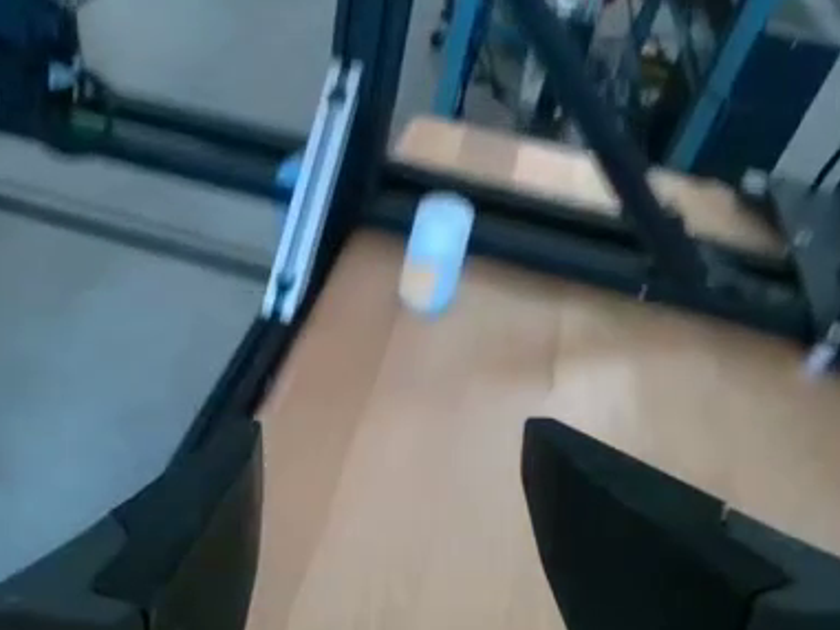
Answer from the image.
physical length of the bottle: 0.074 m
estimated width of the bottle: 0.033 m
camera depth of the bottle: 0.396 m
